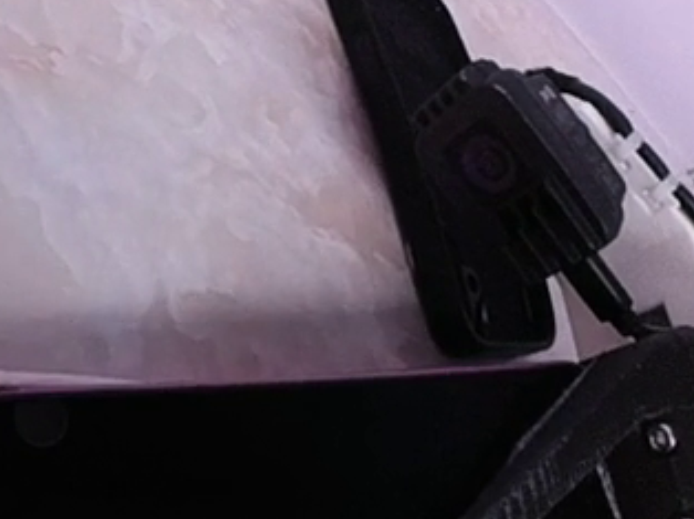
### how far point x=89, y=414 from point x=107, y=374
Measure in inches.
1.0 inches or so.

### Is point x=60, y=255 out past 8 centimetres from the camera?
Yes

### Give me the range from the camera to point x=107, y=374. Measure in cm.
Roughly 13.6 centimetres.

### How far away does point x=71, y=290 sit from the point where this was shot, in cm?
The camera is 13.7 centimetres from point x=71, y=290.

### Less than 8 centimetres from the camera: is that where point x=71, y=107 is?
No

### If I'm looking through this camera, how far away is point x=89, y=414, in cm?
Roughly 11.2 centimetres from the viewpoint.

